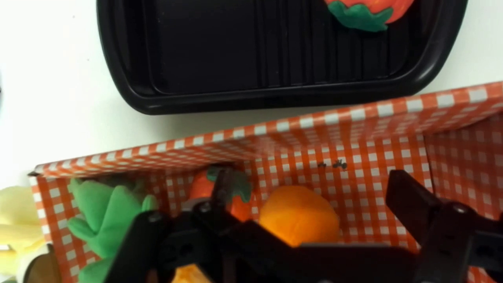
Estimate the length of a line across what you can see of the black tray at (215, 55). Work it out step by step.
Physical span: about 24.3 cm
Edge pixels: (105, 57), (447, 57)
Apparent span = 447 - 105 = 342 px
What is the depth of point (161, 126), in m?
0.259
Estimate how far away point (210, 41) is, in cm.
23.4
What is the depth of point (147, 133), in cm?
26.4
